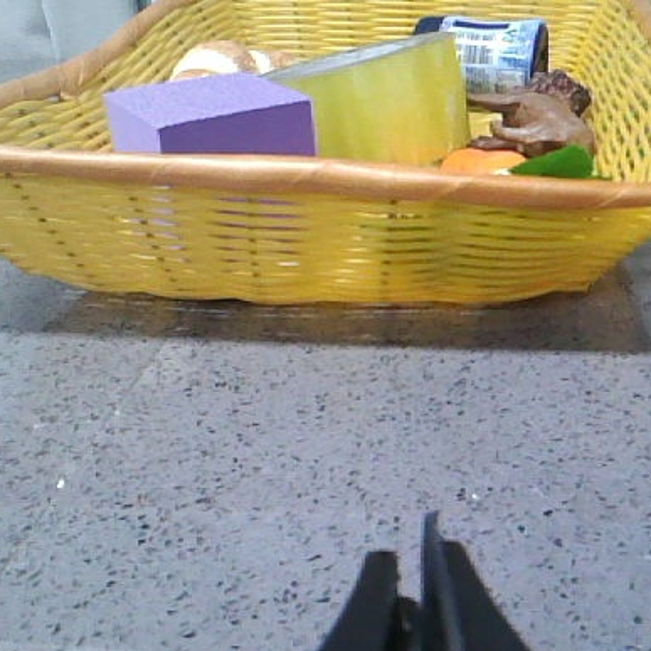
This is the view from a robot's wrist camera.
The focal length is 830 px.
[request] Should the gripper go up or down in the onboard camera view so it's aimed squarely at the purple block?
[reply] up
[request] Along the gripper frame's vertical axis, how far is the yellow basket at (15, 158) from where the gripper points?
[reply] 4.5 centimeters up
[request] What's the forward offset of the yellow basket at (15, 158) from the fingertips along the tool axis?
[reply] 17.3 centimeters
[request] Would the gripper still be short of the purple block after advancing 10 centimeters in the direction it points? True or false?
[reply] true
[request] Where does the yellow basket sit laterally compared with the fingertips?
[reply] 12.6 centimeters left
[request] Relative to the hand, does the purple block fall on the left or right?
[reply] left
